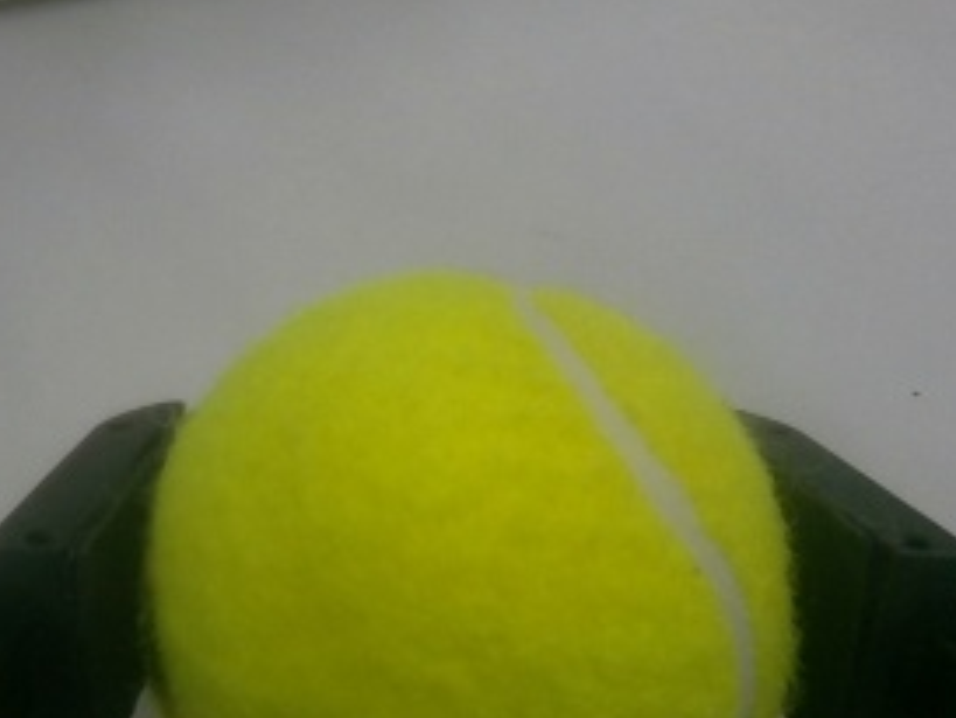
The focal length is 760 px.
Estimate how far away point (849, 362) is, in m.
0.16
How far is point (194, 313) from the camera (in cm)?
15.0
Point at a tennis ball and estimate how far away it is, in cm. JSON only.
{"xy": [467, 576], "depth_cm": 5.6}
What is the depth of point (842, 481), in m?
0.08
